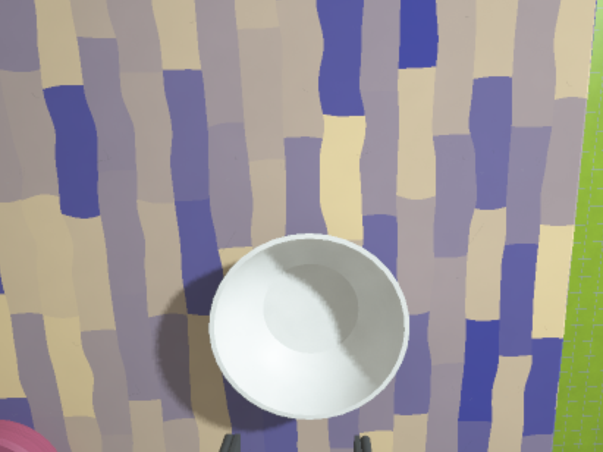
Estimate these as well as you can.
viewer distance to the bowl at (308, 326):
318 millimetres
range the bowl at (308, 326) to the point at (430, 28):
205 millimetres
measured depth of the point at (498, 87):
285 millimetres
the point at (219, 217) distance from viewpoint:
309 millimetres
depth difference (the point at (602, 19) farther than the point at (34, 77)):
645 millimetres
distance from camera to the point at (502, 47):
280 millimetres
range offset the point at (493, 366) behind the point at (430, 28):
43 millimetres
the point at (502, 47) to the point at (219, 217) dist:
207 millimetres
